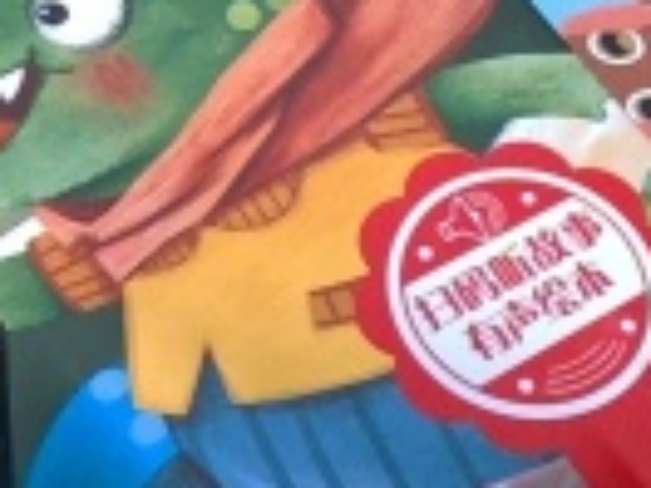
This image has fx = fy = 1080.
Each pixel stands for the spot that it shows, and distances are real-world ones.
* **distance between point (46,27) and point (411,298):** 6 cm.
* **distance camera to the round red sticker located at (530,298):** 11 cm.
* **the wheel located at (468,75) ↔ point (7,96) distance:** Wheel not found.
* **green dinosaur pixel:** (22,46)
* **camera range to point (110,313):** 10 cm.
